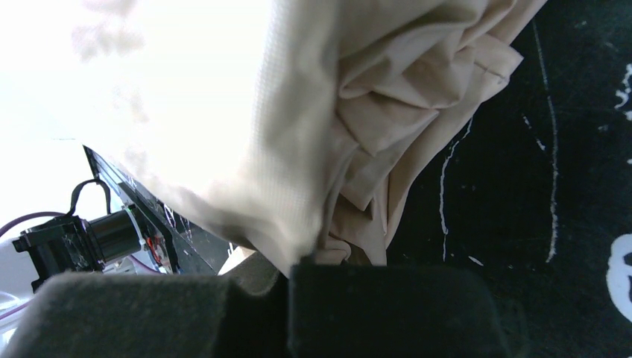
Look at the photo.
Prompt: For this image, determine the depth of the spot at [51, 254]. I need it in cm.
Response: 34.6

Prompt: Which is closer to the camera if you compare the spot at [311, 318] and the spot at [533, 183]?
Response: spot at [311, 318]

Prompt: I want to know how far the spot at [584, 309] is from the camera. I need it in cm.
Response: 7.9

